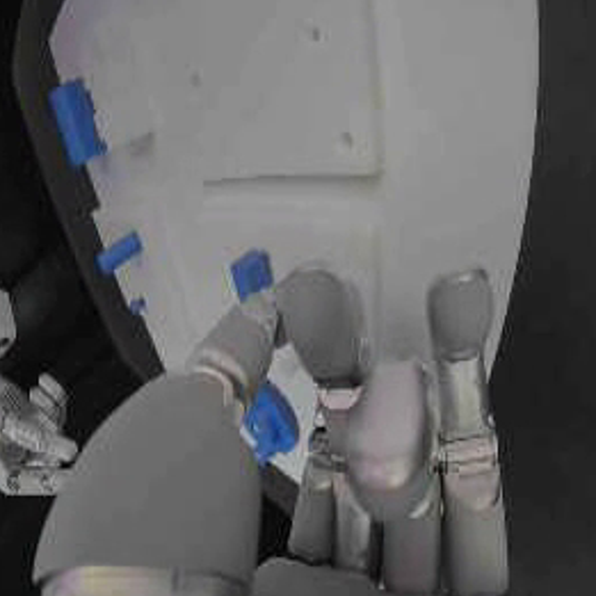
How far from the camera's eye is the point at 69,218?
451 millimetres

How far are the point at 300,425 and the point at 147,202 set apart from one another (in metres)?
0.186

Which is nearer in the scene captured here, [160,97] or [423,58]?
[423,58]

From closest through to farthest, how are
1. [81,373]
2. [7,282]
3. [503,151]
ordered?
[503,151]
[7,282]
[81,373]

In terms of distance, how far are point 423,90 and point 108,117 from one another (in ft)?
0.706

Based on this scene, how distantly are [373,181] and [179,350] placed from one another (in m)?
0.259

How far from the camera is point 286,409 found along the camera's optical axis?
0.213 meters

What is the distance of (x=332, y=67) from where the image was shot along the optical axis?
0.100 meters

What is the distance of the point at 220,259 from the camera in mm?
190

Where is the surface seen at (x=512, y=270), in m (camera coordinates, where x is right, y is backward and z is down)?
(0.073, -0.093, -0.011)

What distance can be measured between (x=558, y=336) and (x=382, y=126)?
3.40 inches

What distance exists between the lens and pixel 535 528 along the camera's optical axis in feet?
0.396

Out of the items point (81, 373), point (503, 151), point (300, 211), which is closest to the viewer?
point (503, 151)

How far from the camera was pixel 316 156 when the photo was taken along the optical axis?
118 millimetres

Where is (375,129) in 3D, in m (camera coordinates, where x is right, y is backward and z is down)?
(0.026, -0.102, -0.047)

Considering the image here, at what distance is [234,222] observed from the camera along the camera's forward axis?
163mm

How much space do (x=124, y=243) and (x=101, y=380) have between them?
113.8cm

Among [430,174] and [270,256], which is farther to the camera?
[270,256]

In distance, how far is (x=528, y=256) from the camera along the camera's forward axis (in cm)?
9.0

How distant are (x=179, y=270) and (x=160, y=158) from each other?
0.074 meters

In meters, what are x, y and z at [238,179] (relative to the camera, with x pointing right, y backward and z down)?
(-0.030, -0.158, -0.050)

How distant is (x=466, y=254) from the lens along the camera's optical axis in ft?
0.335
